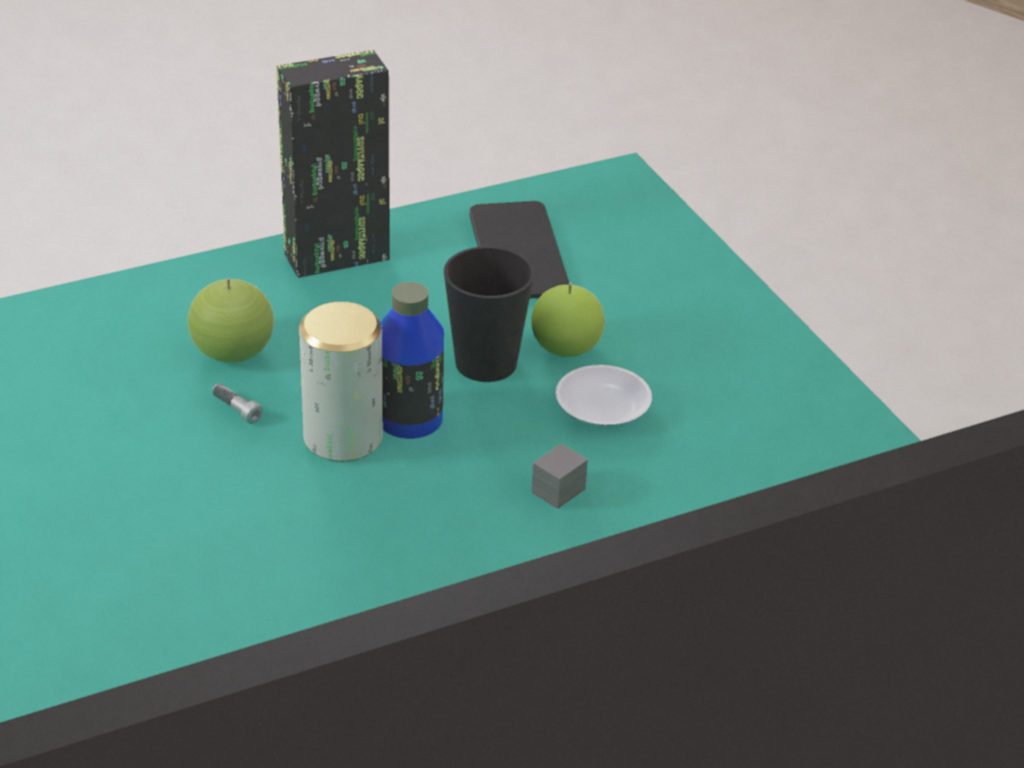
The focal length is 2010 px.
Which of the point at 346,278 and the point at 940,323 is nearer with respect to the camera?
the point at 346,278

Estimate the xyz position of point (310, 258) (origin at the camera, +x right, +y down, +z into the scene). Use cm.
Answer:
(-18.8, -11.7, 187.6)

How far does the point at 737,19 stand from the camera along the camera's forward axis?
4123 millimetres

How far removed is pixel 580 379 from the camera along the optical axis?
1.760 metres

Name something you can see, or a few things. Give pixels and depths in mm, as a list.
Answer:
- block [559, 476]: 1622 mm
- can [341, 381]: 1620 mm

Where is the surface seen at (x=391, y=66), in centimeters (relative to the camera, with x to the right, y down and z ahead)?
(-23.5, -61.9, 392.0)

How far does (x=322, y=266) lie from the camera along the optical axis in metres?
1.887

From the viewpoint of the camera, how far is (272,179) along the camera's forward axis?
3582 mm

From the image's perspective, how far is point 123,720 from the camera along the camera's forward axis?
716 mm

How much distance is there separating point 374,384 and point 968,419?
167.6 centimetres

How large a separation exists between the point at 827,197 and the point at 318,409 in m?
2.111

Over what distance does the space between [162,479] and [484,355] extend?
298 millimetres

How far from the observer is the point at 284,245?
1905 mm

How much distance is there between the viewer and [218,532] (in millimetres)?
1603

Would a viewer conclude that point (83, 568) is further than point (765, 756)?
Yes

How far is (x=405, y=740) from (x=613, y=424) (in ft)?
3.057

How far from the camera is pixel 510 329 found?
68.20 inches

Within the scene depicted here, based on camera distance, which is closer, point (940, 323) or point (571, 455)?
point (571, 455)
